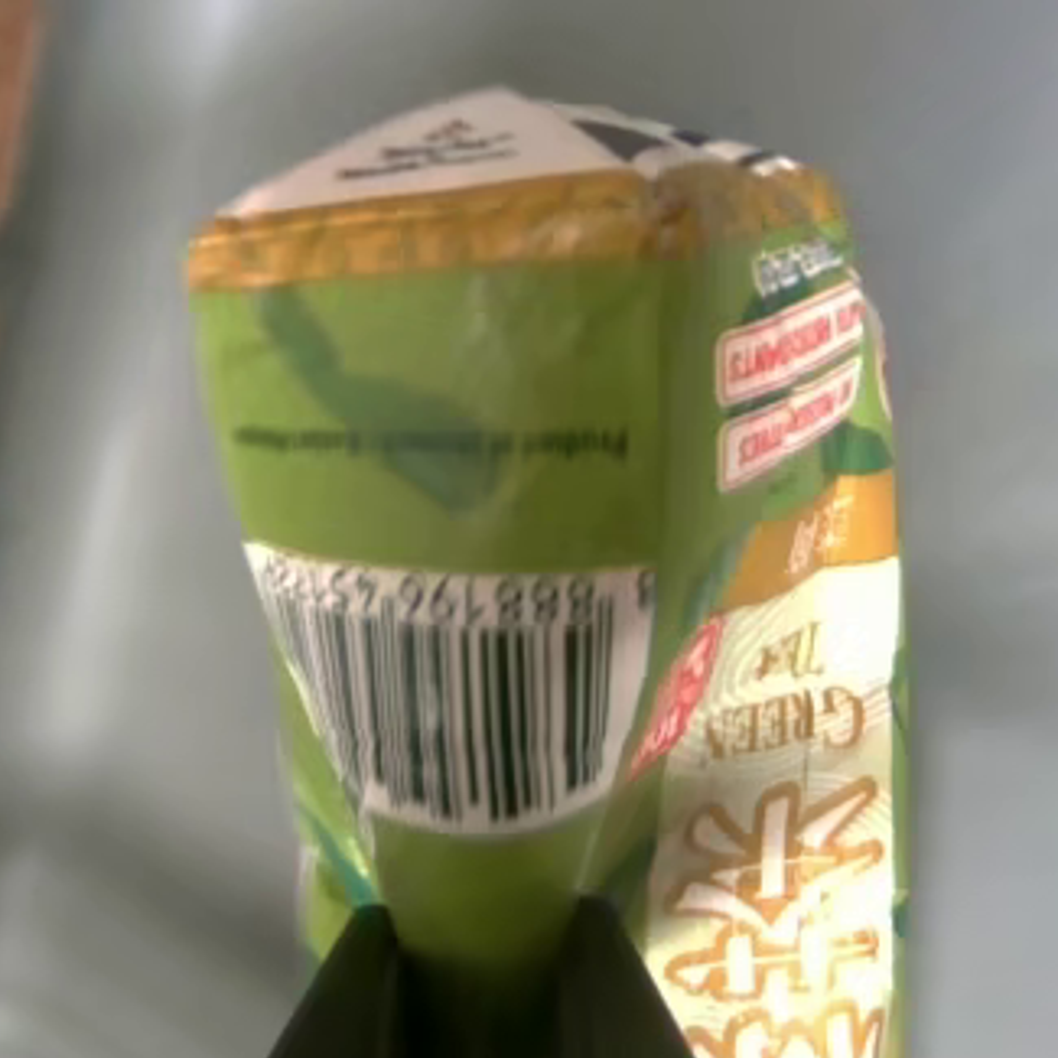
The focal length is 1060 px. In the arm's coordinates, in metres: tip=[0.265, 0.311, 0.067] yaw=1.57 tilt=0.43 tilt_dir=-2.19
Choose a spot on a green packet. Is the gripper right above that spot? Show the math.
Green packet: pixel (538, 336)
Going straight down, the gripper lands at: (567, 785)
Offset right in the image ≈ 0.014 m, after correcting for the viewing angle (in raw pixels, the point is left of the landing spot)
Offset up in the image ≈ 0.055 m
Image right, in the arm's axes = (cos(yaw), sin(yaw)) = (cos(1.57), sin(1.57)) = (0.001, 1.000)
Image up, in the arm's axes = (-sin(yaw), cos(yaw)) = (-1.000, 0.001)
Move = offset right · image right + offset up · image up = 0.014 · (0.001, 1.000) + 0.055 · (-1.000, 0.001) = (-0.055, 0.014) m
Goal = tip + move = (0.265, 0.311) + (-0.055, 0.014) = (0.210, 0.325) m
Length of the move = √((-0.055)² + 0.014²) = 0.057 m
Lined up (within 0.02 m)? 0.057 ≥ 0.02, so no
